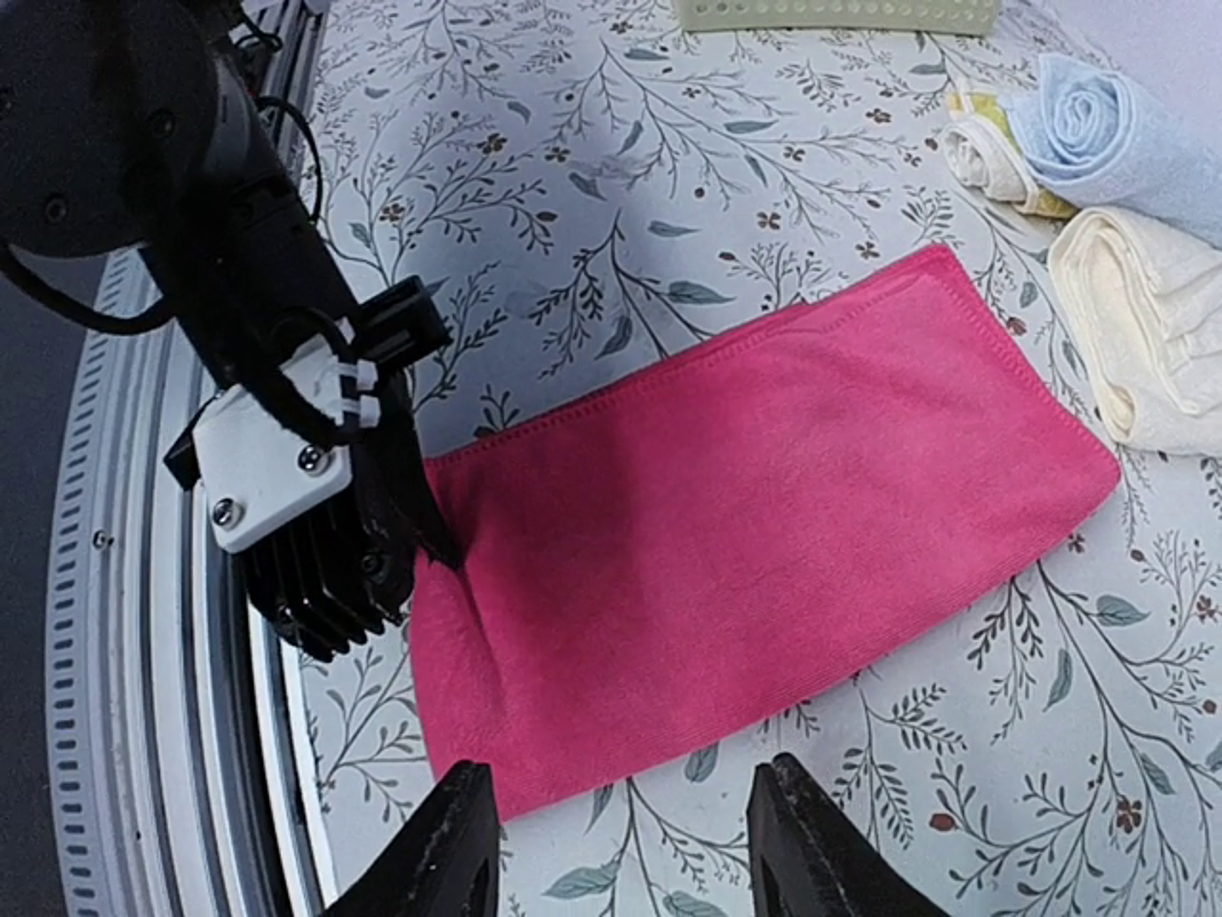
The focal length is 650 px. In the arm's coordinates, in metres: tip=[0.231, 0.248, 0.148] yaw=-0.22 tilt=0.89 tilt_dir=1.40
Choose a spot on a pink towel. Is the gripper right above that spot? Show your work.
Pink towel: pixel (707, 539)
Where the gripper would land: (647, 763)
Offset right in the image ~ 0.025 m
Offset up in the image ~ 0.084 m
Image right, in the arm's axes = (cos(yaw), sin(yaw)) = (cos(-0.22), sin(-0.22)) = (0.976, -0.218)
Image up, in the arm's axes = (-sin(yaw), cos(yaw)) = (0.218, 0.976)
Move = offset right * image right + offset up * image up = 0.025 * (0.976, -0.218) + 0.084 * (0.218, 0.976) = (0.043, 0.077) m
Goal = tip + move = (0.231, 0.248) + (0.043, 0.077) = (0.274, 0.325) m
Distance to move = sqrt(0.043**2 + 0.077**2) = 0.088 m
Lined up (within 0.02 m)? 0.088 >= 0.02, so no
